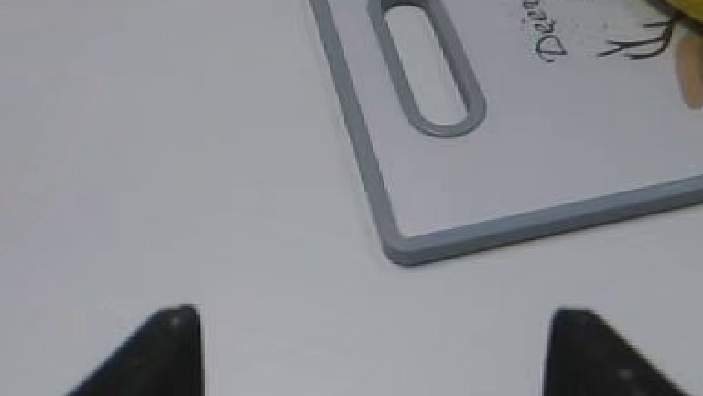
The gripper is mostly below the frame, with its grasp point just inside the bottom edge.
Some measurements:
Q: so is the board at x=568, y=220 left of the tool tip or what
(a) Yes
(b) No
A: b
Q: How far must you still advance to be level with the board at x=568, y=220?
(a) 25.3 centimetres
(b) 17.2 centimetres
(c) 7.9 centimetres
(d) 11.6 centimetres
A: a
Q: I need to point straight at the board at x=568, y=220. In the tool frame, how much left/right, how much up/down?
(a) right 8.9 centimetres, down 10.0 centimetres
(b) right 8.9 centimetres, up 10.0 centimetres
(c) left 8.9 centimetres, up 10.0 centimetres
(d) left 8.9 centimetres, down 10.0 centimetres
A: a
